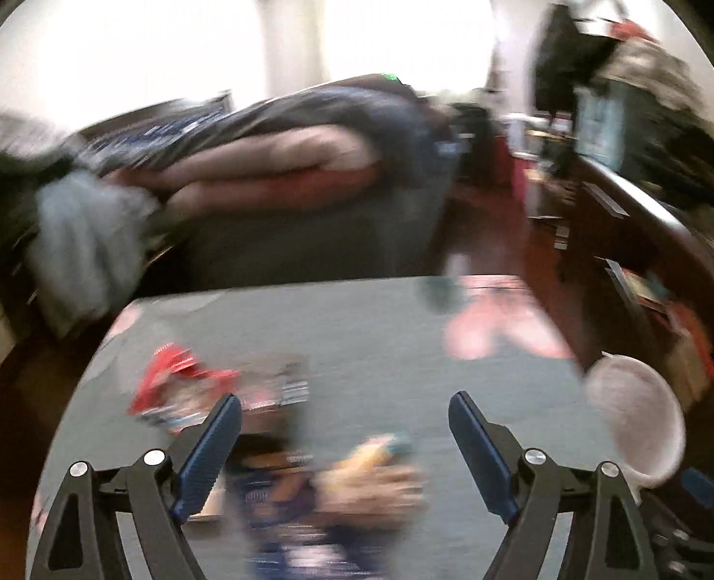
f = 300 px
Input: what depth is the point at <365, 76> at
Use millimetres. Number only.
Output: 558
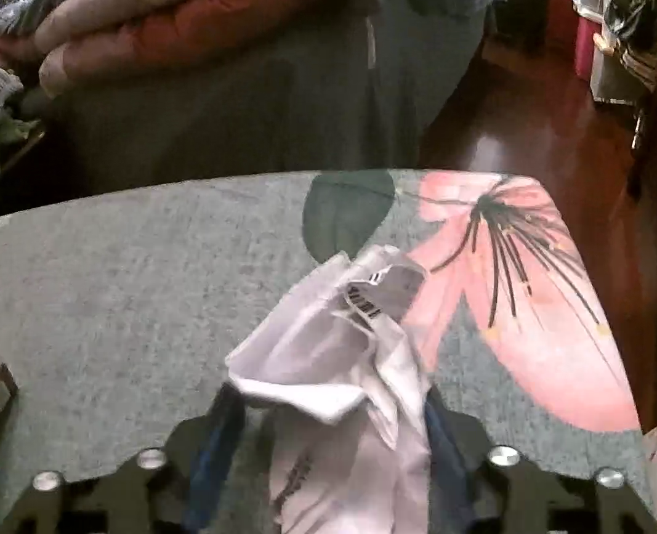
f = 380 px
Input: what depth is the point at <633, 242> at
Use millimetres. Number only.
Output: 842
